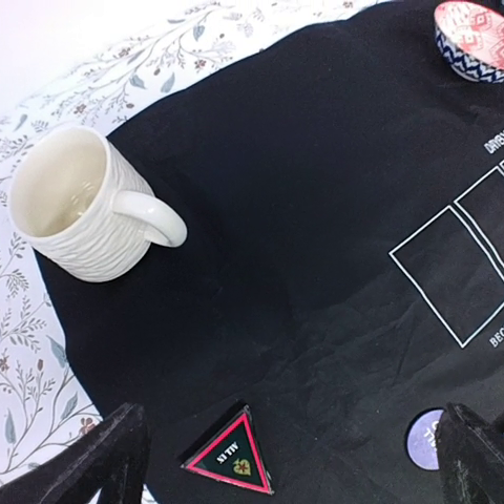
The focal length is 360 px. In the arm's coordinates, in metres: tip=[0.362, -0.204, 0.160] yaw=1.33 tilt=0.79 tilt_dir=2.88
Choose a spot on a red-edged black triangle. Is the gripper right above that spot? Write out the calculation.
Red-edged black triangle: at (230, 457)
Going straight down, the gripper lands at: (290, 394)
Gap right in the image ≈ -0.041 m
Gap up in the image ≈ -0.046 m
Image right, in the arm's axes = (cos(yaw), sin(yaw)) = (cos(1.33), sin(1.33)) = (0.238, 0.971)
Image up, in the arm's axes = (-sin(yaw), cos(yaw)) = (-0.971, 0.238)
Move = gap right × image right + gap up × image up = -0.041 × (0.238, 0.971) + (-0.046) × (-0.971, 0.238) = (0.035, -0.051) m
New position = tip + move = (0.362, -0.204) + (0.035, -0.051) = (0.397, -0.255) m
Distance to move = √(0.035² + (-0.051)²) = 0.062 m
Lined up (within 0.02 m)? 0.062 ≥ 0.02, so no
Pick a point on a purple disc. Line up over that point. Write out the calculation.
Purple disc: at (422, 452)
Going straight down, the gripper lands at: (290, 394)
Gap right in the image ≈ 0.097 m
Gap up in the image ≈ -0.049 m
Image right, in the arm's axes = (cos(yaw), sin(yaw)) = (cos(1.33), sin(1.33)) = (0.238, 0.971)
Image up, in the arm's axes = (-sin(yaw), cos(yaw)) = (-0.971, 0.238)
Move = gap right × image right + gap up × image up = 0.097 × (0.238, 0.971) + (-0.049) × (-0.971, 0.238) = (0.071, 0.083) m
New position = tip + move = (0.362, -0.204) + (0.071, 0.083) = (0.433, -0.121) m
Distance to move = √(0.071² + 0.083²) = 0.109 m
Lined up to begin with (within 0.02 m)? 0.109 ≥ 0.02, so no
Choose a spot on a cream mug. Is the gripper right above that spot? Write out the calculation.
Cream mug: at (60, 200)
Going straight down, the gripper lands at: (290, 394)
Gap right in the image ≈ -0.191 m
Gap up in the image ≈ 0.141 m
Image right, in the arm's axes = (cos(yaw), sin(yaw)) = (cos(1.33), sin(1.33)) = (0.238, 0.971)
Image up, in the arm's axes = (-sin(yaw), cos(yaw)) = (-0.971, 0.238)
Move = gap right × image right + gap up × image up = -0.191 × (0.238, 0.971) + 0.141 × (-0.971, 0.238) = (-0.182, -0.152) m
New position = tip + move = (0.362, -0.204) + (-0.182, -0.152) = (0.180, -0.356) m
Distance to move = √((-0.182)² + (-0.152)²) = 0.237 m
Lined up (within 0.02 m)? 0.237 ≥ 0.02, so no
